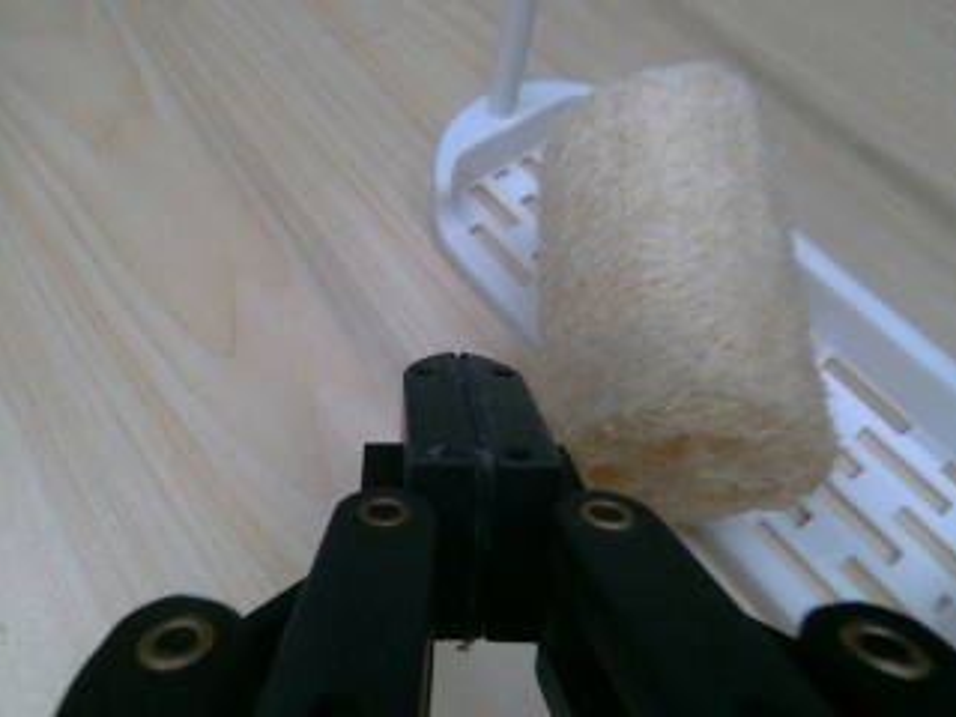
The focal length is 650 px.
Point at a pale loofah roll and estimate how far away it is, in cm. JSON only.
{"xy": [682, 395], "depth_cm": 10.3}
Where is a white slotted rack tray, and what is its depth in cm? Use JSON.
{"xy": [900, 542], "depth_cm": 13.5}
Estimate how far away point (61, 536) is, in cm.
13.5
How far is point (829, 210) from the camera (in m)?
0.18
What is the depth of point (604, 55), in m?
0.21
